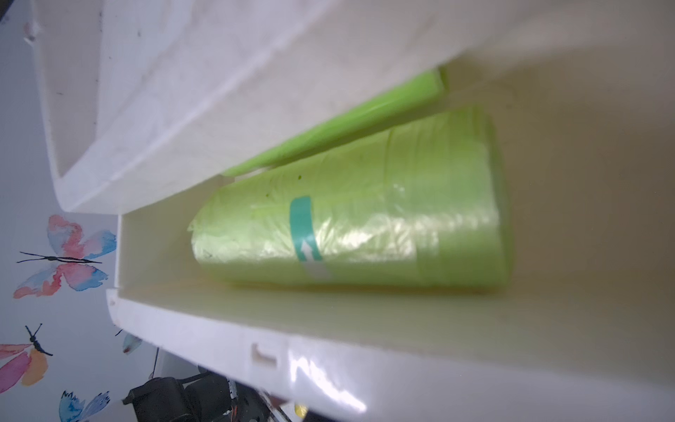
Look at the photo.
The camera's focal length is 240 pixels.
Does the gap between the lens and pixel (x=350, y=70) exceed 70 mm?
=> Nope
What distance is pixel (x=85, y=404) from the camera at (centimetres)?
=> 49.9 cm
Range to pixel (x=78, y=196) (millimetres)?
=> 93 mm
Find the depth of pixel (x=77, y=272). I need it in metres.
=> 0.454 m
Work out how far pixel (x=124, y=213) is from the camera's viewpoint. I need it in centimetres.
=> 10.8 cm
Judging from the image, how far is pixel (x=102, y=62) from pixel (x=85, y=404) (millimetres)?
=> 721 mm
